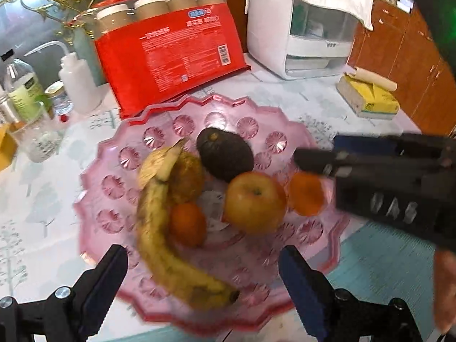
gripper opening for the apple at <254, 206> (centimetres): 6
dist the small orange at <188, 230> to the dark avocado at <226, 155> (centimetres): 8
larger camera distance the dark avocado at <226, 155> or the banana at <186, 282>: dark avocado
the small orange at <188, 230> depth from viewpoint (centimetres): 21
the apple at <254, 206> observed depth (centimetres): 20
